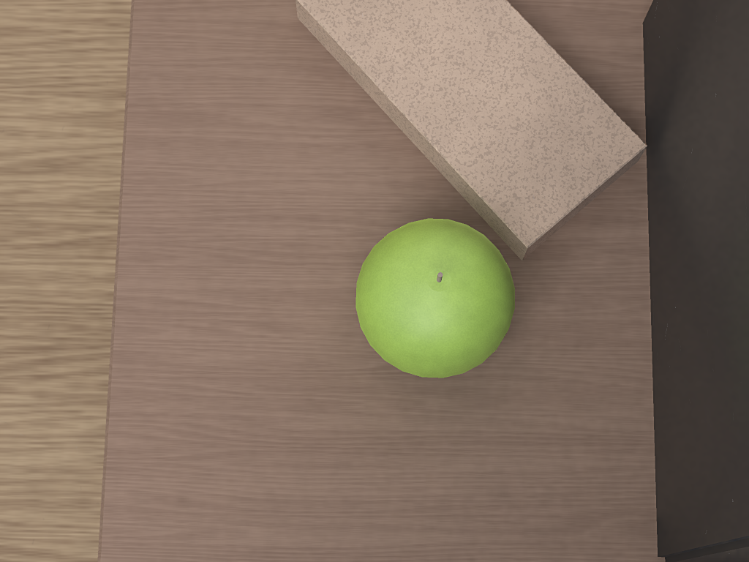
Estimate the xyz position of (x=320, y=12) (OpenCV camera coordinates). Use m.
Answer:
(-0.031, -0.152, 0.766)

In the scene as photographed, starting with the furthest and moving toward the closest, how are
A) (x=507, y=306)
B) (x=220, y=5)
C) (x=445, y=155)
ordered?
(x=220, y=5) → (x=445, y=155) → (x=507, y=306)

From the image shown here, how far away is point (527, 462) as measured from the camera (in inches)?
28.79

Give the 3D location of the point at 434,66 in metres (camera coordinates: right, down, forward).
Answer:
(0.034, -0.120, 0.758)

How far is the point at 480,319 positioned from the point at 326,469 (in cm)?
12.4

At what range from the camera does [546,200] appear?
2.425ft

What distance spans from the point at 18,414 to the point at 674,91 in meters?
0.851

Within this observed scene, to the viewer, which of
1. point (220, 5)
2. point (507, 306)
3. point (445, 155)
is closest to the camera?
point (507, 306)

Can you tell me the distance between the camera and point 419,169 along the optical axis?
0.772 m

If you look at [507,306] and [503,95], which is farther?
[503,95]

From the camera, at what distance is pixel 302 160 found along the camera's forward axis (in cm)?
77.3

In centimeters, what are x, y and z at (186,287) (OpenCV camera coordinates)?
(-10.4, 0.4, 75.3)

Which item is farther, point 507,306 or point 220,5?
point 220,5

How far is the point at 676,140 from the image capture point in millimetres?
698

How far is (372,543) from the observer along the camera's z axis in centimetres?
72.0

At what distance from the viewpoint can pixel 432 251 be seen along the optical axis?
0.682m

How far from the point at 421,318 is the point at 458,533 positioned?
0.126 meters

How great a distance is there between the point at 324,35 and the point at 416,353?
0.666 feet

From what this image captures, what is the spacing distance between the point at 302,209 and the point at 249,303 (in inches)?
2.42

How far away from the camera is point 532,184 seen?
29.19 inches

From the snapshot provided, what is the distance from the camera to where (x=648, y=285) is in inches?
29.78

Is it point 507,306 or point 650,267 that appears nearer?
point 507,306

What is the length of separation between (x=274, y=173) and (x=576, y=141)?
170 mm
